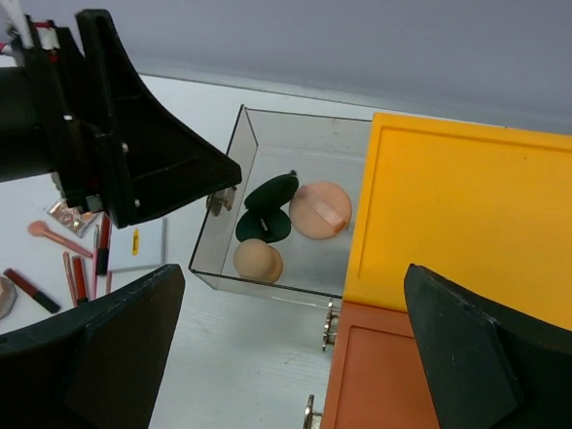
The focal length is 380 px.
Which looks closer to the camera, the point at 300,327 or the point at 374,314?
the point at 374,314

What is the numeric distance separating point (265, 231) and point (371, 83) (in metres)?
0.386

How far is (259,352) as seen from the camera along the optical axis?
0.473 m

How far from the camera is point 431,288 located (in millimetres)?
118

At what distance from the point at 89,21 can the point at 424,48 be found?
1.596 feet

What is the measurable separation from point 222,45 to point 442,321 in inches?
24.37

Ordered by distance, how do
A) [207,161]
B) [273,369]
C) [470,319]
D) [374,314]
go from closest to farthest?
[470,319] → [207,161] → [374,314] → [273,369]

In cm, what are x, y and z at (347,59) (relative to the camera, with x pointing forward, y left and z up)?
(58.6, -9.5, 23.7)

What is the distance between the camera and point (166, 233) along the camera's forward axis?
55.3cm

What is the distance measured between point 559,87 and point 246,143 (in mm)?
468

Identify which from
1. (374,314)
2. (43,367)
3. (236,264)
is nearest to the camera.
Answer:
(43,367)

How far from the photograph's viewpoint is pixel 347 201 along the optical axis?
0.354 metres

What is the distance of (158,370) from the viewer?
0.401ft

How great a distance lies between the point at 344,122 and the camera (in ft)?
1.098

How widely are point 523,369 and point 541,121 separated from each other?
64.4cm

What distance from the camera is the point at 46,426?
7.0cm

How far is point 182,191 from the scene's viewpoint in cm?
22.7

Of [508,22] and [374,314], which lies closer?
[374,314]

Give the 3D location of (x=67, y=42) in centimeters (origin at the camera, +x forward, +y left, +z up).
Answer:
(18.3, 10.4, 8.2)

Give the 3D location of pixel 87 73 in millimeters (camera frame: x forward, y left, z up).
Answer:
(182, 94, 67)

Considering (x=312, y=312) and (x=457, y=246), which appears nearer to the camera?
(x=457, y=246)

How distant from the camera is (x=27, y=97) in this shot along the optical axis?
183 mm

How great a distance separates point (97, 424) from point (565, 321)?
274mm
